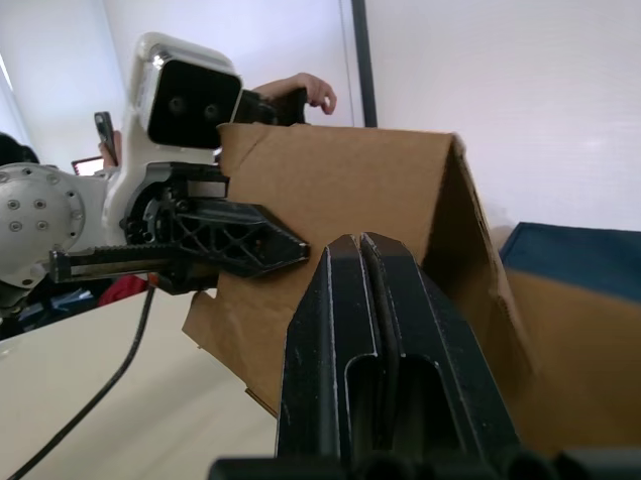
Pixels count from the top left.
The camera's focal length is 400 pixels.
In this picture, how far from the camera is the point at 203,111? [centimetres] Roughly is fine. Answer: Estimated at 18 cm.
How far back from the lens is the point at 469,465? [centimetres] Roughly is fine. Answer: The depth is 5 cm.
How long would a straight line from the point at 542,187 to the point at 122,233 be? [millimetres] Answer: The distance is about 774 mm.
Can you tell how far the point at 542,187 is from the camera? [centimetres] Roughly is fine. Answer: 75 cm, roughly.
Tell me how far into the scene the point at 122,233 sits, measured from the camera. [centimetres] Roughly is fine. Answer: About 18 cm.
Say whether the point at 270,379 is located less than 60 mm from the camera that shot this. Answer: Nope
